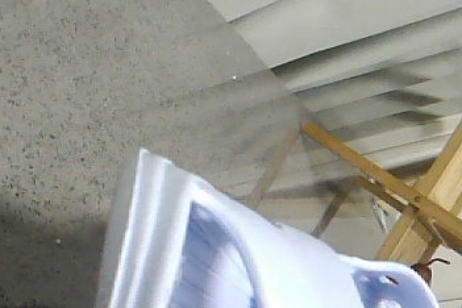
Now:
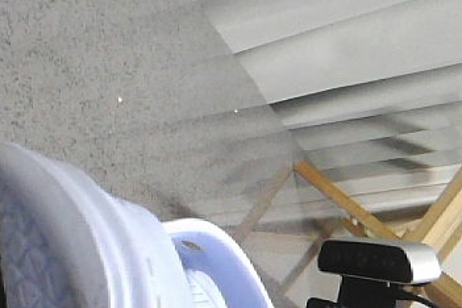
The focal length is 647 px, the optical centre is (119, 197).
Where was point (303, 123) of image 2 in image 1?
[306, 84]
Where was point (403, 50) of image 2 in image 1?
[396, 2]
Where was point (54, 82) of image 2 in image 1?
[46, 61]
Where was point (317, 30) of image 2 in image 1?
out of view
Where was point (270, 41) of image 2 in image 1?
[263, 6]
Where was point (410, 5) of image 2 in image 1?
out of view
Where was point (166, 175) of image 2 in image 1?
[166, 143]
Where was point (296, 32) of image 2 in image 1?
out of view
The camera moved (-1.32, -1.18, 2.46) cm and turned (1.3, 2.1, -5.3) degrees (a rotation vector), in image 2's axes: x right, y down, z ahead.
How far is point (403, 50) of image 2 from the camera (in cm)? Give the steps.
In image 1: (396, 2)
Lens distortion: small
Without the rotation = (396, 2) rotated by (-1.3, -2.1, 5.3) degrees = (383, 45)
Shift in x = 383 - 403 = -20 px
Pixels from centre = 383 - 119 = 264 px
Depth = (focal length * move right - pixels from centre * move ahead) / shift = (647 * (-1.32) - 264 * 2.46) / (-20) = (-854.04 - 649.44) / (-20) = -1503.48 / (-20) = 75.2 cm
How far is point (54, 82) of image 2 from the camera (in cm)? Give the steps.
In image 1: (46, 61)
Lens distortion: small
Without the rotation = (46, 61) rotated by (-1.3, -2.1, 5.3) degrees = (35, 68)
Shift in x = 35 - 54 = -19 px
Pixels from centre = 35 - 119 = -84 px
Depth = (focal length * move right - pixels from centre * move ahead) / shift = (647 * (-1.32) - (-84) * 2.46) / (-19) = (-854.04 - (-206.64)) / (-19) = -647.4 / (-19) = 34.1 cm
